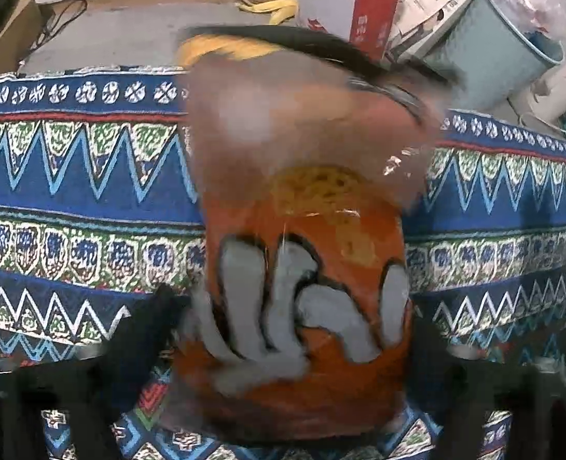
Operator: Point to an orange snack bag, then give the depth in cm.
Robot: (x=304, y=246), 7 centimeters
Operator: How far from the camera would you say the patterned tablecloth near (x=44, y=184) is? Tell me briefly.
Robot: Measured from the camera, the patterned tablecloth near (x=44, y=184) is 12 centimeters away.
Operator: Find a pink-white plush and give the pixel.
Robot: The camera can't see the pink-white plush from here.
